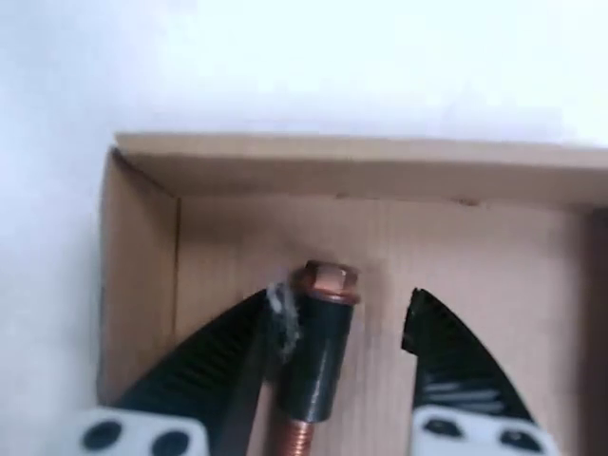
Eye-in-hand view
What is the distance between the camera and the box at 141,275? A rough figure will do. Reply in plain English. The camera is 4 inches from the box at 141,275.
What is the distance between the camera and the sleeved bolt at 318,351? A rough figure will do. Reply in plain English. The camera is 5 inches from the sleeved bolt at 318,351.
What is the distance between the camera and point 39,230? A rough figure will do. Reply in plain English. The camera is 5 inches from point 39,230.
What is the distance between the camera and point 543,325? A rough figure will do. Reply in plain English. The camera is 6 inches from point 543,325.
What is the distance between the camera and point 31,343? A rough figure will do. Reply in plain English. The camera is 5 inches from point 31,343.
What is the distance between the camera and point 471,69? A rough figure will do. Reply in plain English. The camera is 6 inches from point 471,69.
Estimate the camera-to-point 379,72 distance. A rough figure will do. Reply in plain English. Depth: 6 inches.
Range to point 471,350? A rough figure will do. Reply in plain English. Point 471,350 sits about 4 inches away.
